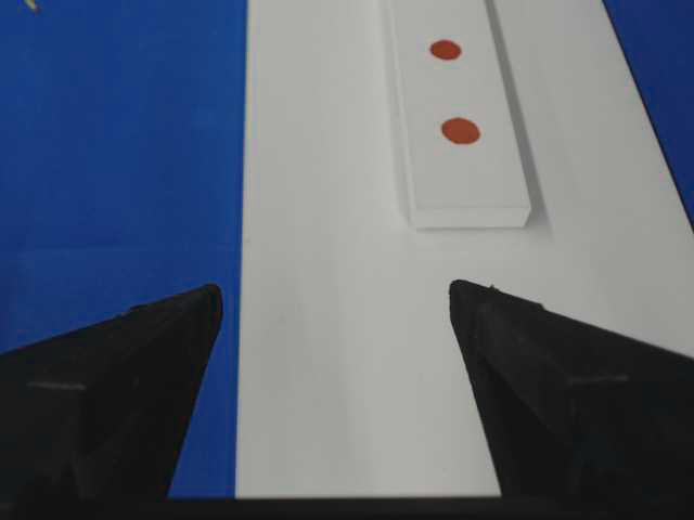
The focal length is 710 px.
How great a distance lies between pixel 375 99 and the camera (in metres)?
0.386

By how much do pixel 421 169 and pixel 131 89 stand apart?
0.580ft

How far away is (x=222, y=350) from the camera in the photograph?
0.314m

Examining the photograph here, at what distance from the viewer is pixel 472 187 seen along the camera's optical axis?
334mm

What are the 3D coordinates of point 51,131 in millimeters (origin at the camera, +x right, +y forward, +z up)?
(-159, 385, 76)

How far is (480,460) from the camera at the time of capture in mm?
278

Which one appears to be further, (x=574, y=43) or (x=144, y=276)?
(x=574, y=43)

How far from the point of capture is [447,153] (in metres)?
0.344

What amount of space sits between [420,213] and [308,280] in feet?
0.200

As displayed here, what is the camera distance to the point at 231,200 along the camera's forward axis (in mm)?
356

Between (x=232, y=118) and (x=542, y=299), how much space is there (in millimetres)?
191

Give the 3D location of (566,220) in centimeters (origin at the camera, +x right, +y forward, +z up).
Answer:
(10.7, 33.8, 2.4)

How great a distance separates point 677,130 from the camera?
0.364 meters

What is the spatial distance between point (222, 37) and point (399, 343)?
227 mm

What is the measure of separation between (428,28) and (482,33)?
29mm

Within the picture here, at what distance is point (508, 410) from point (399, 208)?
22.7cm

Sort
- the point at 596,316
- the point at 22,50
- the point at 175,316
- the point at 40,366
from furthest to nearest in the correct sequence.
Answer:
the point at 22,50
the point at 596,316
the point at 175,316
the point at 40,366

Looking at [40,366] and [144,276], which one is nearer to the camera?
[40,366]

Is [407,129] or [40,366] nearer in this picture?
[40,366]

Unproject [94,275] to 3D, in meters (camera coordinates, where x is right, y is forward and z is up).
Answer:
(-0.118, 0.336, -0.003)

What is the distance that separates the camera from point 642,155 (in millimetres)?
359

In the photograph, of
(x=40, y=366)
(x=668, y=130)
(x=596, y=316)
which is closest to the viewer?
(x=40, y=366)

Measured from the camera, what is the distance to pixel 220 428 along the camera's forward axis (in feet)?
0.976
